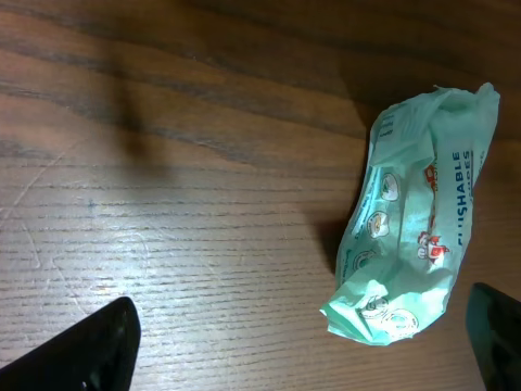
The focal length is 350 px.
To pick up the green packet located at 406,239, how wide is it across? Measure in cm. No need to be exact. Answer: 5 cm
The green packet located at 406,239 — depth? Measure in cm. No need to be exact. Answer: 14 cm
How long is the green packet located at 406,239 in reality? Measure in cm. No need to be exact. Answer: 10 cm
